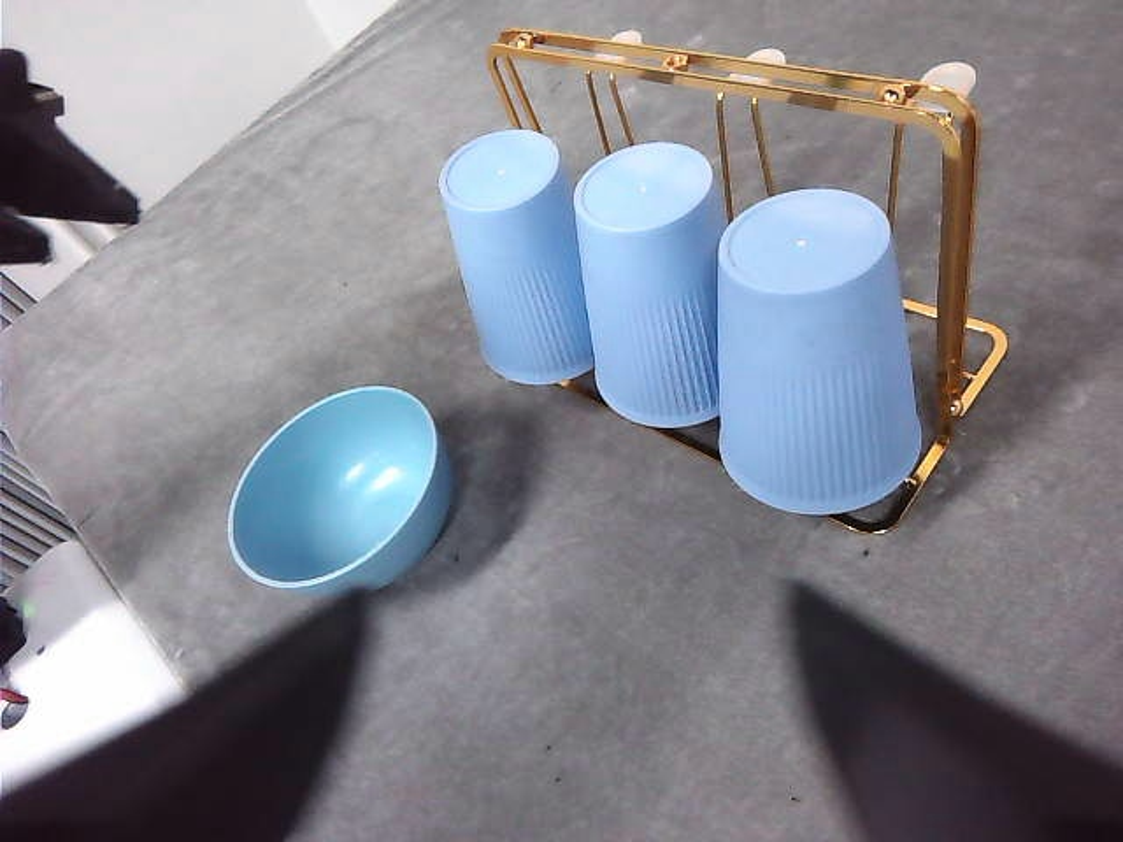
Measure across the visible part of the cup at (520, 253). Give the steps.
Actual size ≈ 12.3 cm
Edge pixels: (492, 134), (551, 381)
Size in the image = √((551 − 492)² + (381 − 134)²) = 254 px
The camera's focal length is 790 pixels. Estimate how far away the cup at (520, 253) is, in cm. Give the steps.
Depth = focal length × actual size / size in the image = 790 × 12.3 / 254 = 38.3 cm
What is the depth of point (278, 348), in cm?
59.5
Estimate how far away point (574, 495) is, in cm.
42.1
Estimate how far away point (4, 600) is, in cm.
51.4
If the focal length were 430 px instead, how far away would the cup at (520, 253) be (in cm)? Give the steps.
Depth = focal length × actual size / size in the image = 430 × 12.3 / 254 = 20.8 cm
